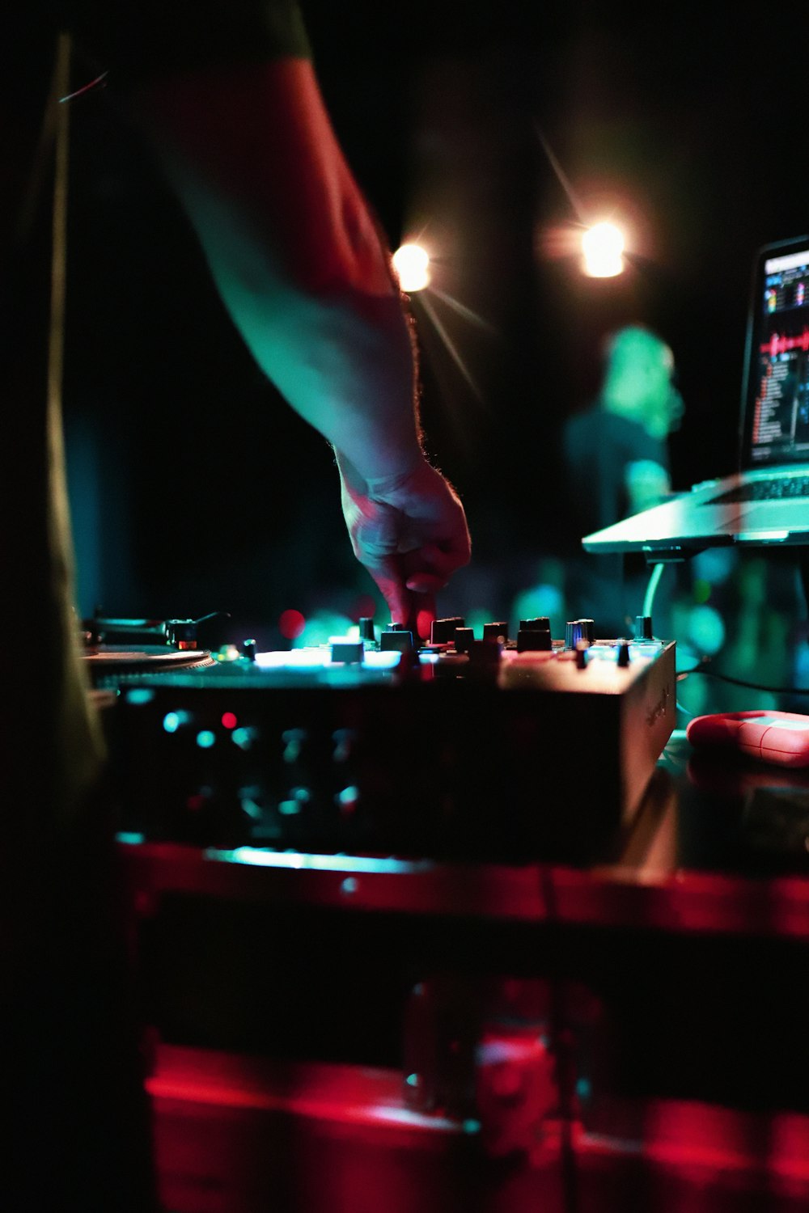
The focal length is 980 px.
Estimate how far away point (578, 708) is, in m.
0.75
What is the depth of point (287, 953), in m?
0.89
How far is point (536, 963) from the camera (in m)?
0.84
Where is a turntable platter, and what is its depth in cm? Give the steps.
Location: (142, 657)
Opposite edges: (84, 657), (213, 657)
Size in pixels = 213 − 84 = 129 px
True size ≈ 13.8 cm
Distance from the camera = focal length × true size ÷ size in pixels = 980 × 13.8 ÷ 129 = 104.8 cm
